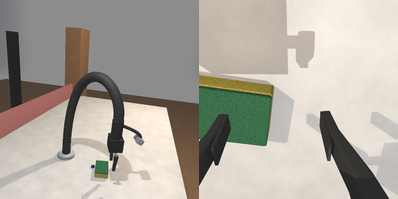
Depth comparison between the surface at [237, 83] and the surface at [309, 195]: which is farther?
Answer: The surface at [309, 195]
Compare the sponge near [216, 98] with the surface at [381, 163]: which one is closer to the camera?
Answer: The sponge near [216, 98]
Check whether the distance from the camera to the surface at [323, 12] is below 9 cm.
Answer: Nope
